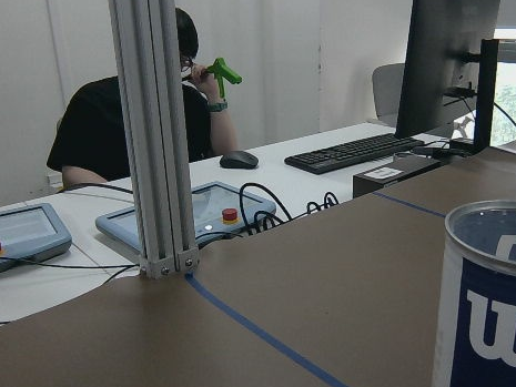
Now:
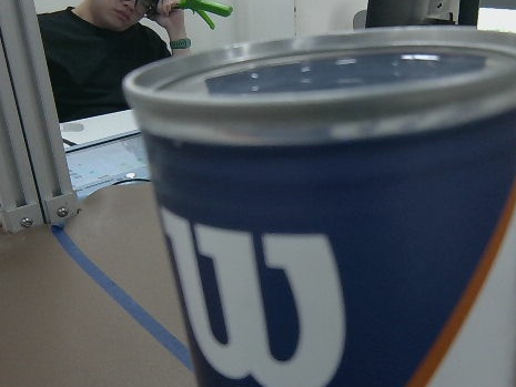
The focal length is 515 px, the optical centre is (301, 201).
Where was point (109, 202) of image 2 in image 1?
[218, 254]
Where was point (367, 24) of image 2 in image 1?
[402, 98]
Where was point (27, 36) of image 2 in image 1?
[177, 134]
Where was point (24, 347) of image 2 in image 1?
[197, 363]
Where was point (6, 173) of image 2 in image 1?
[154, 234]
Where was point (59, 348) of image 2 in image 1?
[222, 364]
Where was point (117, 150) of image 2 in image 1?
hidden
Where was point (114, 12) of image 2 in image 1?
hidden
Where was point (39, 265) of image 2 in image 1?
[183, 304]
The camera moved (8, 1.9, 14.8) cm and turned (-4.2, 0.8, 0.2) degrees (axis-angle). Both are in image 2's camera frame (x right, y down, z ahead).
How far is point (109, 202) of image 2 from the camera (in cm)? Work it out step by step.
Same point in image 1: (218, 254)
Lens distortion: small
Without the rotation = (218, 254) rotated by (4.2, -0.8, -0.2) degrees = (211, 216)
Shift in x = 211 - 109 = 102 px
Pixels from centre = 211 - 301 = -90 px
Depth = (focal length · move right - pixels from centre · move ahead) / shift = (515 · 8 - (-90) · 14.8) / 102 = (4120 - (-1332)) / 102 = 5452 / 102 = 53.5 cm
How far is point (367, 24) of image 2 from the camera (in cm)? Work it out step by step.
Same point in image 1: (402, 98)
Lens distortion: small
Without the rotation = (402, 98) rotated by (4.2, -0.8, -0.2) degrees = (396, 58)
Shift in y = 58 - 24 = 34 px
Pixels from centre = 58 - 201 = -143 px
Depth = (focal length · move down - pixels from centre · move ahead) / shift = (515 · 1.9 - (-143) · 14.8) / 34 = (978.5 - (-2116.4)) / 34 = 3094.9 / 34 = 91.0 cm
